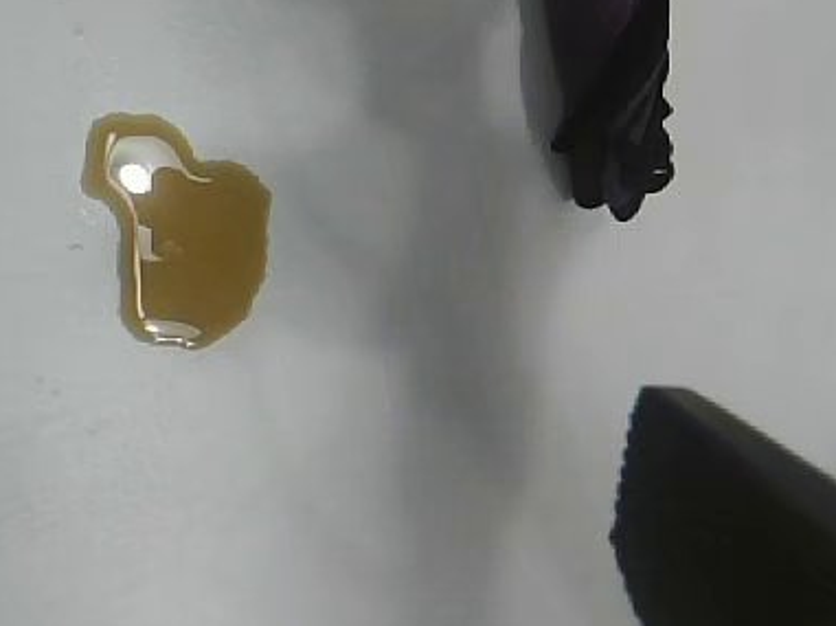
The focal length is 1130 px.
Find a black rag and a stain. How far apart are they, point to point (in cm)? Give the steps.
Black rag: pixel (606, 64), depth: about 40.1 cm
Stain: pixel (181, 242), depth: about 33.3 cm
Difference in the image plane: about 15.8 cm
Depth difference = 40.1 - 33.3 = 6.8 cm
Straight-line distance = sqrt(difference in the image plane^2 + depth difference^2) = sqrt(15.8^2 + 6.8^2) = 17.2 cm
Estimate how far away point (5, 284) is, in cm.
30.5
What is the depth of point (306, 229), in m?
0.360
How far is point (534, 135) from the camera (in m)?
0.419
